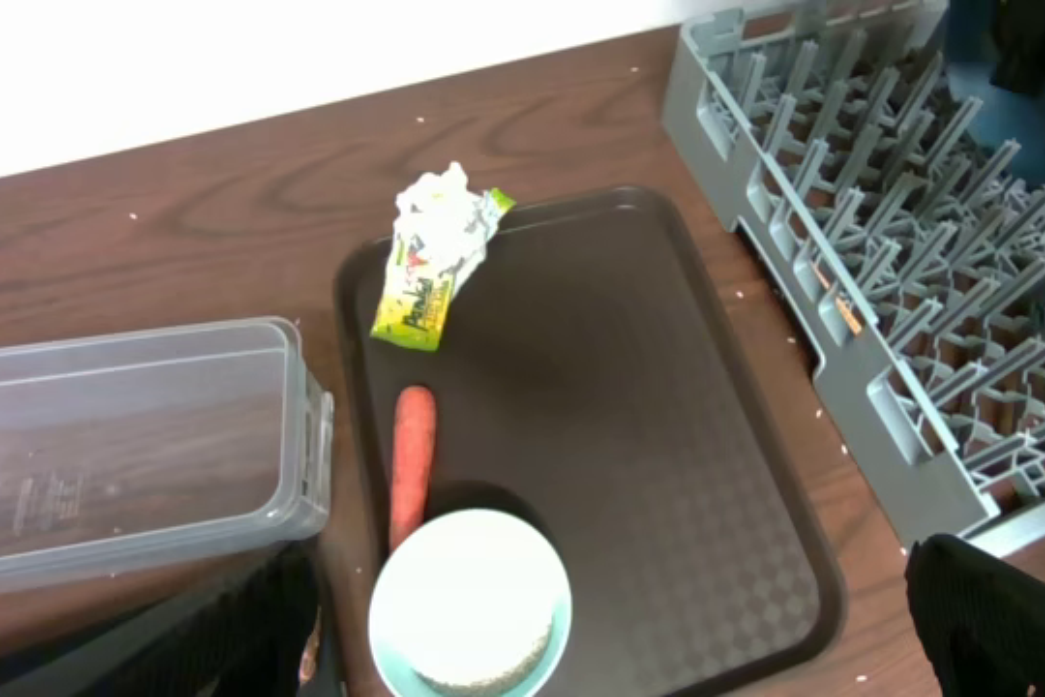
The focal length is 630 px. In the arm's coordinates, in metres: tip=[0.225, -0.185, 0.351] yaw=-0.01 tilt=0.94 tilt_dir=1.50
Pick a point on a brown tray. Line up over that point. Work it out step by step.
Brown tray: pixel (606, 436)
Where the gripper would land: (563, 648)
Offset right in the image ≈ 0.028 m
Offset up in the image ≈ 0.148 m
Image right, in the arm's axes = (cos(yaw), sin(yaw)) = (cos(-0.01), sin(-0.01)) = (1.000, -0.010)
Image up, in the arm's axes = (-sin(yaw), cos(yaw)) = (0.010, 1.000)
Move = offset right · image right + offset up · image up = 0.028 · (1.000, -0.010) + 0.148 · (0.010, 1.000) = (0.029, 0.148) m
Target = tip + move = (0.225, -0.185) + (0.029, 0.148) = (0.254, -0.037) m
Length of the move = √(0.029² + 0.148²) = 0.151 m
Lined up before the move (within 0.02 m)? 0.151 ≥ 0.02, so no
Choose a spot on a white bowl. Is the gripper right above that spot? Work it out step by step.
White bowl: pixel (475, 535)
Where the gripper would land: (563, 648)
Offset right in the image ≈ -0.059 m
Offset up in the image ≈ 0.065 m
Image right, in the arm's axes = (cos(yaw), sin(yaw)) = (cos(-0.01), sin(-0.01)) = (1.000, -0.010)
Image up, in the arm's axes = (-sin(yaw), cos(yaw)) = (0.010, 1.000)
Move = offset right · image right + offset up · image up = -0.059 · (1.000, -0.010) + 0.065 · (0.010, 1.000) = (-0.058, 0.066) m
Target = tip + move = (0.225, -0.185) + (-0.058, 0.066) = (0.167, -0.119) m
Length of the move = √((-0.058)² + 0.066²) = 0.088 m
Lined up (within 0.02 m)? 0.088 ≥ 0.02, so no
